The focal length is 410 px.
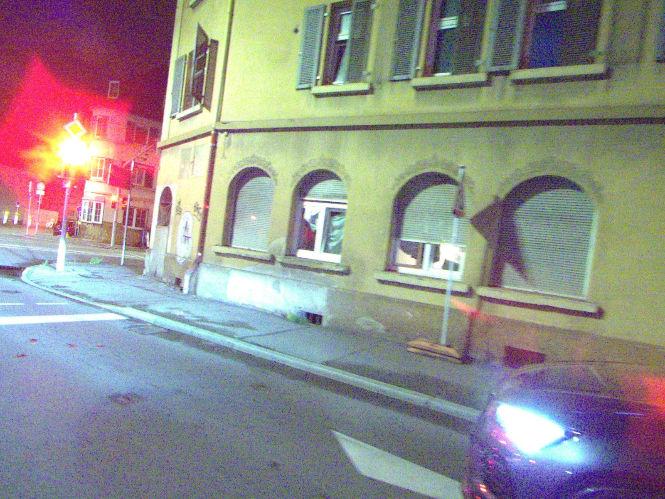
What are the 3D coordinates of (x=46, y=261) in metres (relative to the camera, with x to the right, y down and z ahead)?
(-10.03, 0.42, 14.34)

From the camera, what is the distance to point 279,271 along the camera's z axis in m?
8.68

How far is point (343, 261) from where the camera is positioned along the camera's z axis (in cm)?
799

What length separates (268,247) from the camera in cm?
905

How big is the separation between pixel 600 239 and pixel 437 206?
253cm

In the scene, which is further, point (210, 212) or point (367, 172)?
point (210, 212)

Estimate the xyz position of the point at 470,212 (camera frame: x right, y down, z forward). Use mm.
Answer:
(2387, -615, 7132)

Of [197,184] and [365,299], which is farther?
[197,184]

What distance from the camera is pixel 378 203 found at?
7710 mm

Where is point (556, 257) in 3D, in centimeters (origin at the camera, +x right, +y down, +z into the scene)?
(354, 13, 651)

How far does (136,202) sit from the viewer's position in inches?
1258

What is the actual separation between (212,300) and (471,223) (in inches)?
233

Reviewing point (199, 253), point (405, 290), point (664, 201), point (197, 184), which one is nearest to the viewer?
point (664, 201)

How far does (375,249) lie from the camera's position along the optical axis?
770cm

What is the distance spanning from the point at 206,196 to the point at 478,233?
615 cm

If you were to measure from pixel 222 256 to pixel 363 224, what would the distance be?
140 inches

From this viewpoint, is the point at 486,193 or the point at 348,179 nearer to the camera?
the point at 486,193

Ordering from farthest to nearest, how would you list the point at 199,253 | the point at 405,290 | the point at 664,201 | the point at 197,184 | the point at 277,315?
the point at 197,184
the point at 199,253
the point at 277,315
the point at 405,290
the point at 664,201

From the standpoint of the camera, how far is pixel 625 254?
19.5 ft

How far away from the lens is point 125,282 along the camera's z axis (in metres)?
11.2

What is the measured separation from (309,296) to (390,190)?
258 centimetres

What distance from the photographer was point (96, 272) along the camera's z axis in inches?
496

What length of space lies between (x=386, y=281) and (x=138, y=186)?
2965 centimetres
